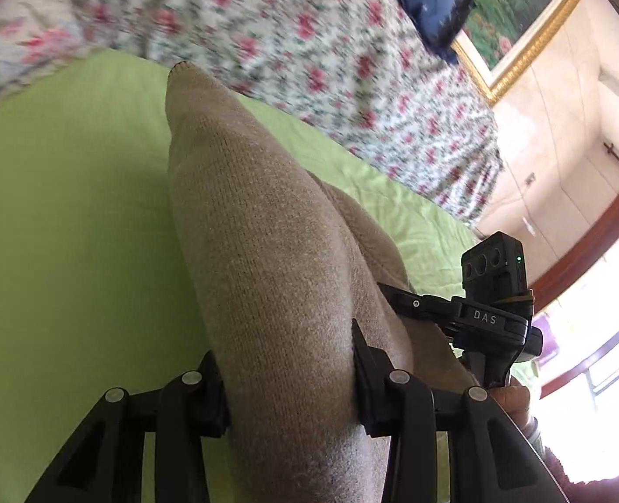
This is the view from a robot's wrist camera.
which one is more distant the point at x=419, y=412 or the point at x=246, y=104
The point at x=246, y=104
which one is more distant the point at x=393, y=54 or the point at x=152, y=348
The point at x=393, y=54
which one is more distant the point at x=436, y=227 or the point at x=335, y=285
The point at x=436, y=227
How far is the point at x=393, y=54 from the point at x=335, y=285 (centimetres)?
53.7 centimetres
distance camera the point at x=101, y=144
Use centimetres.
20.1 centimetres
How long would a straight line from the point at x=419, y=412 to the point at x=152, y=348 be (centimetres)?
16.9 centimetres
